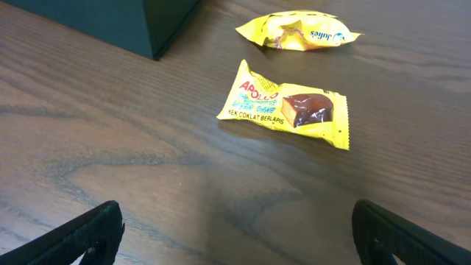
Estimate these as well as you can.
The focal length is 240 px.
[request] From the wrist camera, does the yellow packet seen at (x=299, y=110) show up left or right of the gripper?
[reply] right
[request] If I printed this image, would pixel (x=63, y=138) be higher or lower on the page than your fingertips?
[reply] higher
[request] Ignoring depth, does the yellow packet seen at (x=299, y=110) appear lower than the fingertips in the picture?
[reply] no
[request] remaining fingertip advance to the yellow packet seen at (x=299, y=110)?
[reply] 113mm
